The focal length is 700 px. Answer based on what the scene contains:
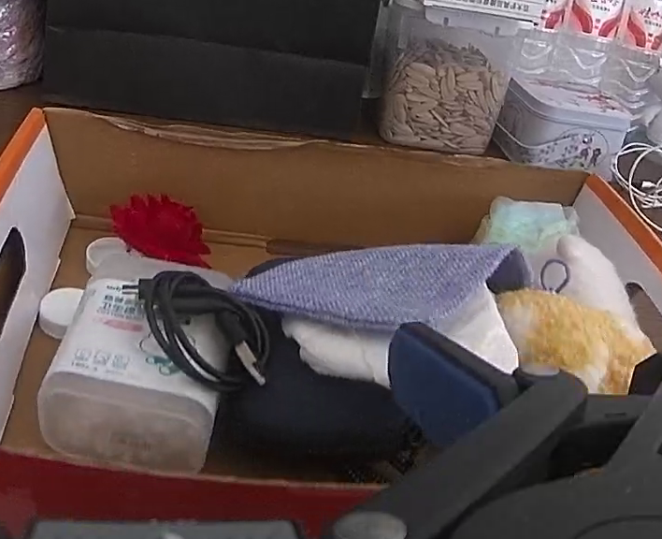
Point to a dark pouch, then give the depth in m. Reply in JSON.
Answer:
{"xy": [312, 413], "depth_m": 0.245}

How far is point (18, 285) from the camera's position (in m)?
0.28

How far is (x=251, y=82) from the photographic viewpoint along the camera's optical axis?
52.6cm

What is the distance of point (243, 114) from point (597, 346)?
1.191 ft

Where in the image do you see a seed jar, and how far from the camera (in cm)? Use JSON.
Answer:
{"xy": [443, 85], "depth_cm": 54.0}

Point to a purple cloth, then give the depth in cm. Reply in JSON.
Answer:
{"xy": [368, 282], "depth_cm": 26.9}

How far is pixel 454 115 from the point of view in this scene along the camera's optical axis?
556mm

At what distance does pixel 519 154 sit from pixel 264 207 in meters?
0.28

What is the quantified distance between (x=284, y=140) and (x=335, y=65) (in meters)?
0.18

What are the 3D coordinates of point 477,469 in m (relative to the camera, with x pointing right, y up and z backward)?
(0.018, -0.024, -0.080)

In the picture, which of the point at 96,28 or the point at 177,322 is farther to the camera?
the point at 96,28

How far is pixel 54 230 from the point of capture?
34.2cm

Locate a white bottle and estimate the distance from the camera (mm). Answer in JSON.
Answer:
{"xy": [116, 375], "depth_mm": 236}

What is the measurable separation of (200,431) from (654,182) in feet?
1.70

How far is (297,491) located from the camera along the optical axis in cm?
17.9

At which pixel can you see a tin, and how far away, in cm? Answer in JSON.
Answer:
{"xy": [565, 123], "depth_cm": 55.3}

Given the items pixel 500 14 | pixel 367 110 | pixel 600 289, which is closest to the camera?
pixel 600 289

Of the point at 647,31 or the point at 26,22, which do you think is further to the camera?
the point at 647,31

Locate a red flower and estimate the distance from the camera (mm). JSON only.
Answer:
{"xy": [163, 230], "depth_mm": 332}

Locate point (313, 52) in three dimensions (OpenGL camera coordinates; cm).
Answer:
(-1.0, 16.5, -51.8)

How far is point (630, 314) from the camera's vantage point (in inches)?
11.67

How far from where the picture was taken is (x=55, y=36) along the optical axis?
0.49 metres

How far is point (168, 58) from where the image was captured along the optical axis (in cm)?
51.0
